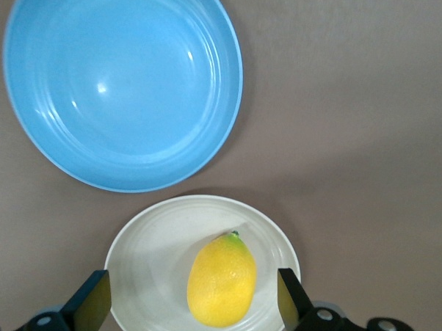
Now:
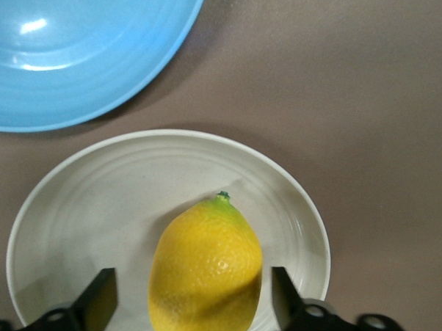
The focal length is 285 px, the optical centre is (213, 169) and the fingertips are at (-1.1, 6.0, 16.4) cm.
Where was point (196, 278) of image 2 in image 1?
[217, 280]
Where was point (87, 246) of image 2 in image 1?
[147, 256]
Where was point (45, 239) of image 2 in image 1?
[124, 252]
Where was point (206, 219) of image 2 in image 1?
[224, 247]
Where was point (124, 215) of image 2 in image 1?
[173, 239]
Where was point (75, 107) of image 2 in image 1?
[156, 180]
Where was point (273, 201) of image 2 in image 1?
[266, 237]
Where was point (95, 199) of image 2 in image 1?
[156, 229]
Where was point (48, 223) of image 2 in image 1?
[127, 243]
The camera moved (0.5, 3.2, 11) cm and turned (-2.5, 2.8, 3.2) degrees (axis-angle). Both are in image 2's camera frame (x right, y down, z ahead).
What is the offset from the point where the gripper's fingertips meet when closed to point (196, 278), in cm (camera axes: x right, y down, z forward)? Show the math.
Same point in image 1: (217, 280)
Lens distortion: small
With the camera's turn undone = (217, 280) rotated by (2.5, -2.8, -3.2) degrees = (209, 266)
Shift in x = 209 - 196 = 13 px
Pixels from centre = 209 - 213 = -4 px
Depth = (focal length * move right - pixels from centre * move ahead) / shift = (285 * 0.5 - (-4) * 11) / 13 = (142.5 - (-44)) / 13 = 186.5 / 13 = 14.3 cm
Right of the camera = (x - centre x) * depth / focal length = (196 - 213) * 14.3 / 285 = -0.9 cm
Down from the camera = (y - centre y) * depth / focal length = (278 - 169) * 14.3 / 285 = 5.5 cm
Offset = (right, down, depth) - fingertips = (-0.9, 5.5, 14.3) - (-1.1, 6.0, 16.4) = (0.2, -0.5, -2.1) cm
Is that point where the fingertips would close? yes
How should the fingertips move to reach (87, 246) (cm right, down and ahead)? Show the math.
Same point in image 1: (147, 256)
Lens distortion: small
With the camera's turn undone = (147, 256) rotated by (2.5, -2.8, -3.2) degrees = (138, 247)
Shift in x = 138 - 87 = 51 px
Pixels from centre = 138 - 213 = -75 px
Depth = (focal length * move right - pixels from centre * move ahead) / shift = (285 * 0.5 - (-75) * 11) / 51 = (142.5 - (-825)) / 51 = 967.5 / 51 = 19.0 cm
Right of the camera = (x - centre x) * depth / focal length = (87 - 213) * 19.0 / 285 = -8.4 cm
Down from the camera = (y - centre y) * depth / focal length = (246 - 169) * 19.0 / 285 = 5.1 cm
Offset = (right, down, depth) - fingertips = (-8.4, 5.1, 19.0) - (-1.1, 6.0, 16.4) = (-7.3, -0.9, 2.6) cm
Is that point where the fingertips would close? no
